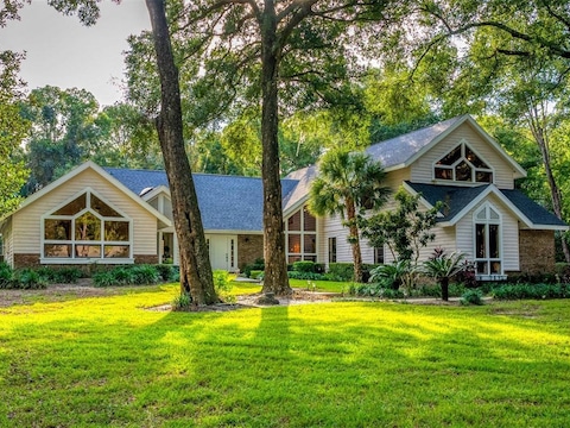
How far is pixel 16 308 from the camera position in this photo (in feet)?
35.8

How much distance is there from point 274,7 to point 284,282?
25.8 ft

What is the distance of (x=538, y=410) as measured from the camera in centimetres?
451

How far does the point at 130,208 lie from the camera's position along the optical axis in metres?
21.6

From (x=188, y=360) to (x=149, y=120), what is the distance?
35.6 ft

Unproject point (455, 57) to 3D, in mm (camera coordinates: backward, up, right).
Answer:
(-16619, 4871, 5303)

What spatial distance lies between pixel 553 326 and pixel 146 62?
42.3 ft

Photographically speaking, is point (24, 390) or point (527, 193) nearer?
point (24, 390)

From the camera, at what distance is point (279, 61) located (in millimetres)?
15391

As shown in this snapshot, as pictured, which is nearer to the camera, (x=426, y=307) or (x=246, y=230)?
(x=426, y=307)

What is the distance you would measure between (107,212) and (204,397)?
17.9m

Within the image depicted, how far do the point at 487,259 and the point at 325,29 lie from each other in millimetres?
10069

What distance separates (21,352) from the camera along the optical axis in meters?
6.17

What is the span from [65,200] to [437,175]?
15.0 metres

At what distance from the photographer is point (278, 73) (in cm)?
1637

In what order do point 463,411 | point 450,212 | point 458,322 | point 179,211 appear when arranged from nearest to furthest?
1. point 463,411
2. point 458,322
3. point 179,211
4. point 450,212

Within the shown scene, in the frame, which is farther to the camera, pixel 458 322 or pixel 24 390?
pixel 458 322

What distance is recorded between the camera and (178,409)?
4366 millimetres

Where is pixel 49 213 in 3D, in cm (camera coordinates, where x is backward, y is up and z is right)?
(-2010, 2, -921)

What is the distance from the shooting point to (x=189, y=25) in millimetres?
15713

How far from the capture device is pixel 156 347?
21.5 feet

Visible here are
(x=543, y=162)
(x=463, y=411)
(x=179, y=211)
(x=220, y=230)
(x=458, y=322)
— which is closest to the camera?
(x=463, y=411)

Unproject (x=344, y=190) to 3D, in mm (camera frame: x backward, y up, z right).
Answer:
(-20958, 920, 2370)
